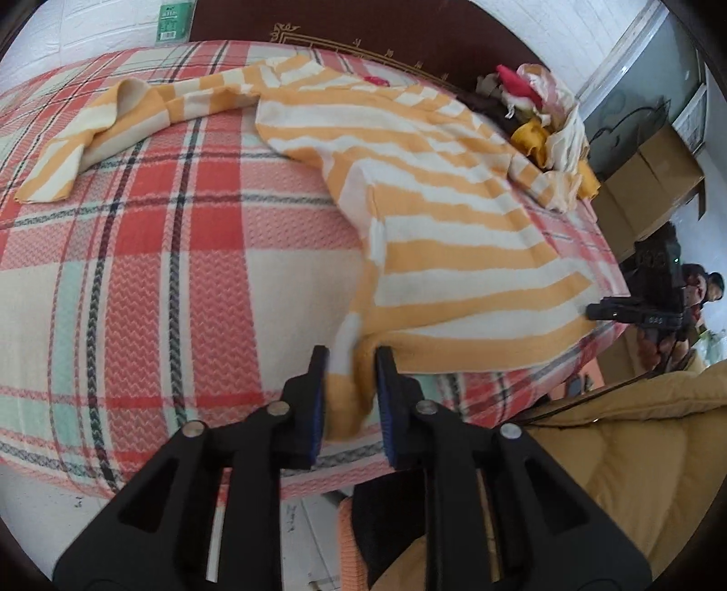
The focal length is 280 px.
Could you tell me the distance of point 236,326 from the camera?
0.138 m

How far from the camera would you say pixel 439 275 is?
0.186m

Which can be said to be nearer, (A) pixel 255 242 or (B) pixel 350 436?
(B) pixel 350 436

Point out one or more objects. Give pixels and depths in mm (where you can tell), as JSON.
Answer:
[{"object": "plaid bedspread", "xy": [181, 282], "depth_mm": 134}, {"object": "brown headboard", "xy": [409, 27]}, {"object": "orange-and-white striped sweater", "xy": [445, 218], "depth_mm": 219}]

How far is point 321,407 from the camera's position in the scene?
0.309 ft

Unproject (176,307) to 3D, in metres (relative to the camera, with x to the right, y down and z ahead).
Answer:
(-0.094, 0.011, 0.127)

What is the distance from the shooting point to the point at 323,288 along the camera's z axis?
0.569 feet

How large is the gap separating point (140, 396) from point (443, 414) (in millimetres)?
132

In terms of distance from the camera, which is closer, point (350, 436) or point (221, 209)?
point (350, 436)

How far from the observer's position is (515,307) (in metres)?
0.199

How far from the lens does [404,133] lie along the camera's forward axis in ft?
0.867

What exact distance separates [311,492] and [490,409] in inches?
4.92

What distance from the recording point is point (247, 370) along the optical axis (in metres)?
0.130

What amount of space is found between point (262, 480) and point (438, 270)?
0.551 feet

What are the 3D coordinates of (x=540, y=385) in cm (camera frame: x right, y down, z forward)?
(15.8, 8.4, 18.8)

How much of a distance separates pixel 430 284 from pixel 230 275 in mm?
124

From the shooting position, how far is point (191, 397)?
0.110 m

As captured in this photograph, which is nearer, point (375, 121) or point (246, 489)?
point (246, 489)
